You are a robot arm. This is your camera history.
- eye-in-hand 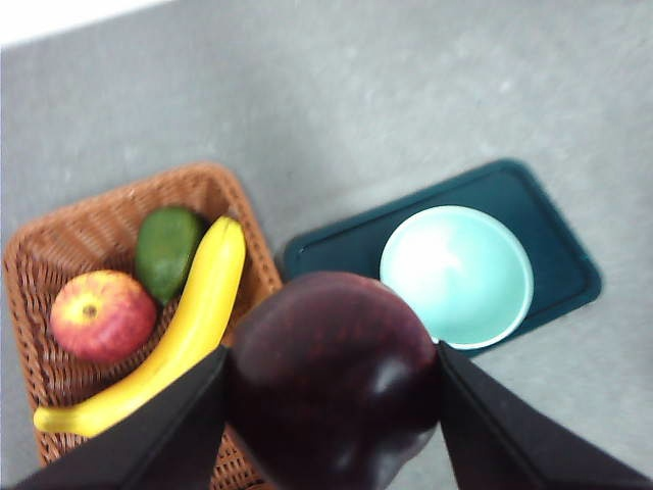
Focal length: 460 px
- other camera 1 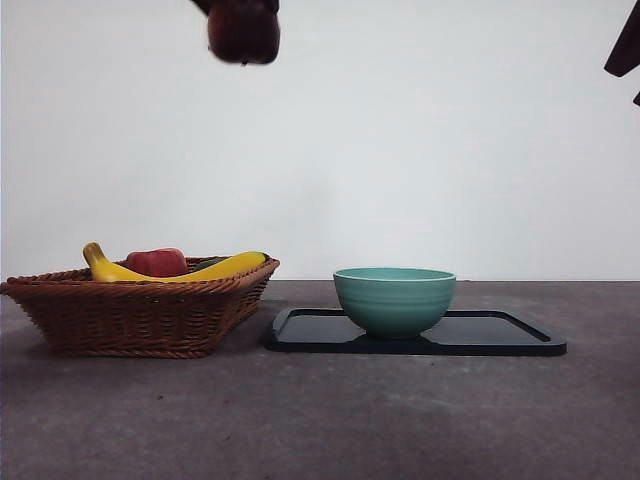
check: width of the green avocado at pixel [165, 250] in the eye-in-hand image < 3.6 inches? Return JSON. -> {"result": true}
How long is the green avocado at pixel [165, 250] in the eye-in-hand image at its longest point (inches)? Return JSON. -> {"result_in": 2.9}
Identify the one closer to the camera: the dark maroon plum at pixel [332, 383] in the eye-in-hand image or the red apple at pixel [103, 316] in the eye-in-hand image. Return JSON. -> {"result": "dark maroon plum"}
